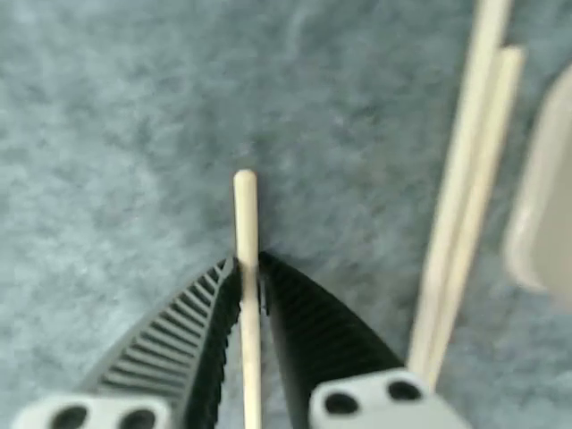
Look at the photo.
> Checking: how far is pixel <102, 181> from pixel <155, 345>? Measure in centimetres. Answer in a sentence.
Pixel <102, 181> and pixel <155, 345> are 5 centimetres apart.
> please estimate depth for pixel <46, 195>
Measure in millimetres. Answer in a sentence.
From the viewpoint of this photo, pixel <46, 195> is 122 millimetres away.
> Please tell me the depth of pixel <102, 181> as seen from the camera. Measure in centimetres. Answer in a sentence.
Pixel <102, 181> sits 12 centimetres from the camera.
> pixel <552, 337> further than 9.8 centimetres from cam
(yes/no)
Yes.
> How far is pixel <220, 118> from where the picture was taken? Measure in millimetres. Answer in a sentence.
From the viewpoint of this photo, pixel <220, 118> is 111 millimetres away.
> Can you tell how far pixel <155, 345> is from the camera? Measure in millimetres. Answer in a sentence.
The camera sees pixel <155, 345> at a depth of 89 millimetres.
